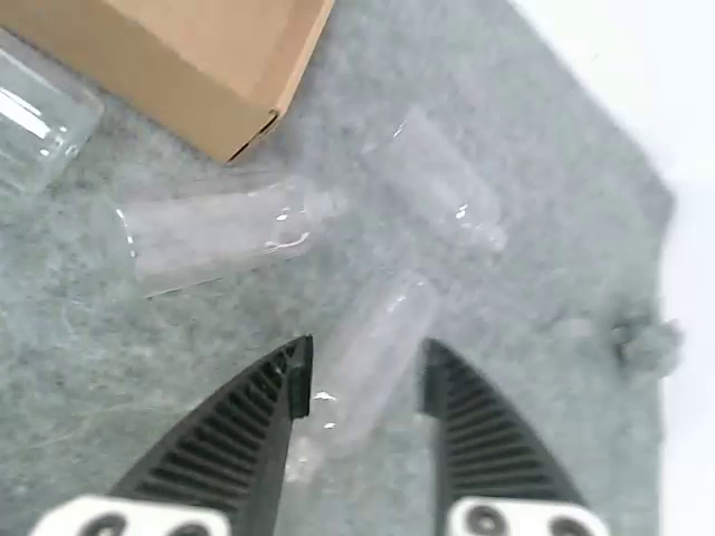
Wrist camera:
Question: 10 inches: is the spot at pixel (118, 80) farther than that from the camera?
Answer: no

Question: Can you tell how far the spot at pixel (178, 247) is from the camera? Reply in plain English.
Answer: Approximately 8.6 inches.

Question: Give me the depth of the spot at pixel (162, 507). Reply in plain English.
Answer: About 2.9 inches from the camera.

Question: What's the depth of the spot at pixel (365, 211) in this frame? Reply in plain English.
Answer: Maybe 11.2 inches.

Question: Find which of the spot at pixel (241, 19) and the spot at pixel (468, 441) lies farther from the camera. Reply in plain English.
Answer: I'd go with the spot at pixel (241, 19).

